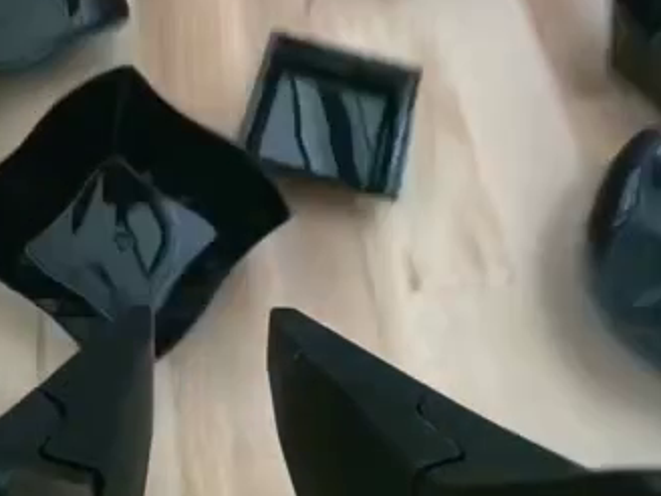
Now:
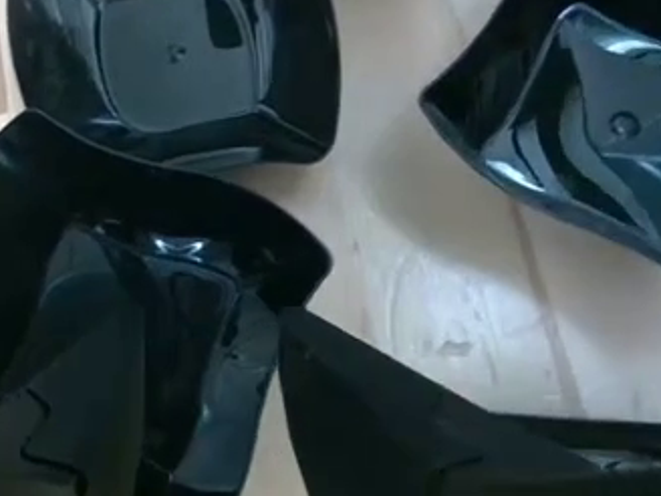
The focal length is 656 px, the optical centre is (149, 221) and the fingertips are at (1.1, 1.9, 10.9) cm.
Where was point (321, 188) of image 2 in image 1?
out of view
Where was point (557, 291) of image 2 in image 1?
[51, 354]
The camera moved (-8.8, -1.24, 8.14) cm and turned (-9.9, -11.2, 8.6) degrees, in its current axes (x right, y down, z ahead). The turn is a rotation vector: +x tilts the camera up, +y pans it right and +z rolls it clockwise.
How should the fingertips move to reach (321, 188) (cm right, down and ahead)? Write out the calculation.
In image 1: out of view, so can't triangulate
Depth ≈ 18.5 cm
Right of the camera = (x - centre x) * depth / focal length = (321 - 149) * 18.5 / 656 = 4.9 cm
Down from the camera = (y - centre y) * depth / focal length = (188 - 221) * 18.5 / 656 = -0.9 cm
Offset = (right, down, depth) - fingertips = (4.9, -0.9, 18.5) - (1.1, 1.9, 10.9) = (3.8, -2.8, 7.6) cm
Between the fingers? no
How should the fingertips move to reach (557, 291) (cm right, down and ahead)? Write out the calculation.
In image 1: (51, 354)
Lens distortion: small
Without the rotation = (51, 354) rotated by (9.9, 11.2, -8.6) degrees = (192, 242)
Parallax in x = 192 - 557 = -365 px
Pixels from centre = 192 - 149 = 43 px
Depth = (focal length * move right - pixels from centre * move ahead) / parallax = (656 * (-8.8) - 43 * 8.14) / (-365) = (-5772.8 - 350.02) / (-365) = -6122.82 / (-365) = 16.8 cm
Right of the camera ≈ 10.6 cm
Down from the camera ≈ 1.8 cm
Offset = (right, down, depth) - fingertips = (10.6, 1.8, 16.8) - (1.1, 1.9, 10.9) = (9.5, -0.1, 5.9) cm
Between the fingers? no
